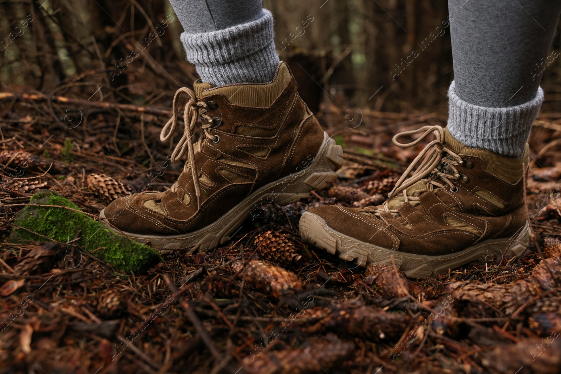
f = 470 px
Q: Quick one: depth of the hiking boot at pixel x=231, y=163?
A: ~0.534 m
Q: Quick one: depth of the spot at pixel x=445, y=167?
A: ~0.524 m
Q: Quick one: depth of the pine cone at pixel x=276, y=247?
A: ~0.505 m
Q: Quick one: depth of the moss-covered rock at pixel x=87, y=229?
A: ~0.485 m
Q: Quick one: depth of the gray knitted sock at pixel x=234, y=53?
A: ~0.495 m
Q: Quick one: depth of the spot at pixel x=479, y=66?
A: ~0.456 m
